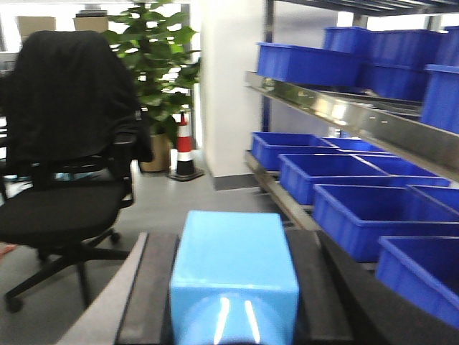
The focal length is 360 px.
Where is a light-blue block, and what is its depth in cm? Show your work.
Location: (234, 289)
Opposite edges: (171, 277), (295, 277)
Size in the image = 295 − 171 = 124 px
Real size ≈ 2.9 cm
Distance = focal length × real size / size in the image = 360 × 2.9 / 124 = 8.4 cm
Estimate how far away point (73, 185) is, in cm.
163.7
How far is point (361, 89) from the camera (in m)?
1.79
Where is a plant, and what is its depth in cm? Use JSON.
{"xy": [150, 48], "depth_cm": 259.5}
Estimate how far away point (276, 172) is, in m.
1.99
